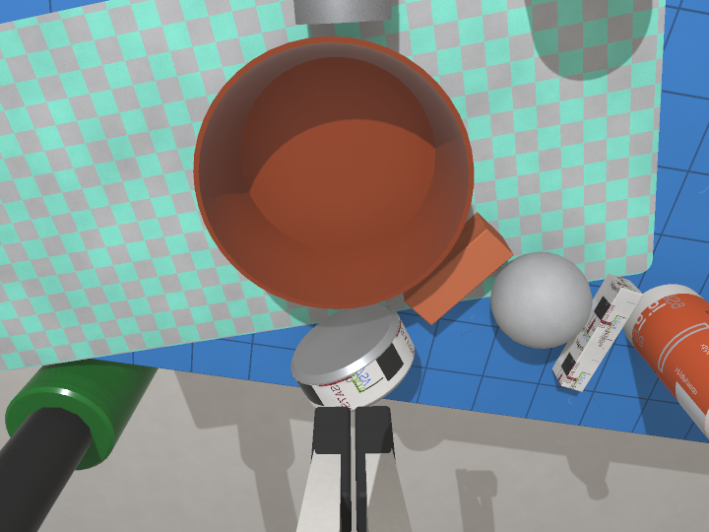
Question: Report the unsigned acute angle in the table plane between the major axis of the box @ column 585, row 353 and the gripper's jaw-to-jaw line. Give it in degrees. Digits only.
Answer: 71

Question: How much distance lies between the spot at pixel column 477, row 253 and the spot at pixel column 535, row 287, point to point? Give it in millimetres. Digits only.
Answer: 43

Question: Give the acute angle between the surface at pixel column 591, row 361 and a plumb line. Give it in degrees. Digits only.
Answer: 90

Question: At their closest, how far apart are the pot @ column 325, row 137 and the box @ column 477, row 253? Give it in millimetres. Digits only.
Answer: 23

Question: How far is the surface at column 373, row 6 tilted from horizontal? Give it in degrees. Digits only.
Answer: 39

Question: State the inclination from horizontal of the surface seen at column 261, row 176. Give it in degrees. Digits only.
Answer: 0

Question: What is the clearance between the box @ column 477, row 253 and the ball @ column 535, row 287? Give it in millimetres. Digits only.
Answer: 6

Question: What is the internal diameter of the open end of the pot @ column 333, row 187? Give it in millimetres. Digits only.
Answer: 153

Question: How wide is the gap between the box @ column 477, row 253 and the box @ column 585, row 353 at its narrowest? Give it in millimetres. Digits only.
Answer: 87

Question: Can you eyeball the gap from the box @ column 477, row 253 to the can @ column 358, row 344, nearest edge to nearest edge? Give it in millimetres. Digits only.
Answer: 9

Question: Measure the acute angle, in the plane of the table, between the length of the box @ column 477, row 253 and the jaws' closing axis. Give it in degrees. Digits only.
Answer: 46

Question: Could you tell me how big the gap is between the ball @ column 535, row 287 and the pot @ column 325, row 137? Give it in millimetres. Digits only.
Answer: 58

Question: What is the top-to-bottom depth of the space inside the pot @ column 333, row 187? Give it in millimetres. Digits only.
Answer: 60

